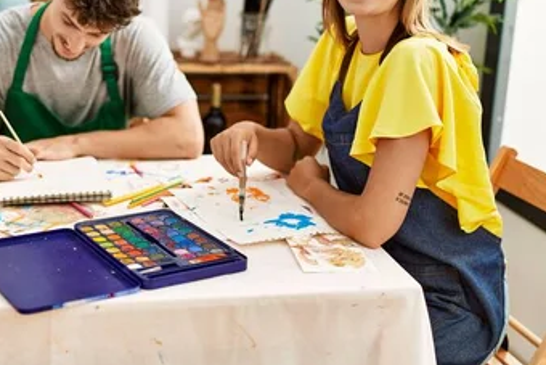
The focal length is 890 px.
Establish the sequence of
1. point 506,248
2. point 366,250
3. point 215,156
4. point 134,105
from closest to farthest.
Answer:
point 366,250
point 215,156
point 134,105
point 506,248

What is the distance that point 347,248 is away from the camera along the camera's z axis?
1.54 m

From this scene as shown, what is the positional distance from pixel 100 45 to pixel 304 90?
21.0 inches

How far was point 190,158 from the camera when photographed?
206 centimetres

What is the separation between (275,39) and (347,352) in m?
2.20

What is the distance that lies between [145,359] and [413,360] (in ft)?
1.38

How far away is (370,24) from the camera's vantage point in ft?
5.76

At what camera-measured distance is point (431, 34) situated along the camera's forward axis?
1.69 metres

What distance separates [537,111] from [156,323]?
6.46ft

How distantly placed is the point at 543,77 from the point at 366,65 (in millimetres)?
1342

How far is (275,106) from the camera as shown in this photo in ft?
10.7

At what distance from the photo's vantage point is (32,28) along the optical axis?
82.1 inches

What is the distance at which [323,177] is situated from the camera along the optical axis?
5.94 ft

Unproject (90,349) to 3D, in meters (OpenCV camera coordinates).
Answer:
(-0.26, 0.24, 1.29)

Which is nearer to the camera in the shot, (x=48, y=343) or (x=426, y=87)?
(x=48, y=343)

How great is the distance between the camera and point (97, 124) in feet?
7.35

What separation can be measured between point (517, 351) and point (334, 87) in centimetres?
135

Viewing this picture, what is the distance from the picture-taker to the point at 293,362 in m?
1.40

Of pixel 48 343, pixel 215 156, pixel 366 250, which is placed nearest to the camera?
pixel 48 343

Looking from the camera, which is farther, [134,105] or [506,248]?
[506,248]

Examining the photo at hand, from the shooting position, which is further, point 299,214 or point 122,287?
point 299,214

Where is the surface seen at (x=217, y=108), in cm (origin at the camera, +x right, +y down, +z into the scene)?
(-19, -25, 302)

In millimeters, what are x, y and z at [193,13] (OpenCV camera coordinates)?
(-281, -597, 3139)
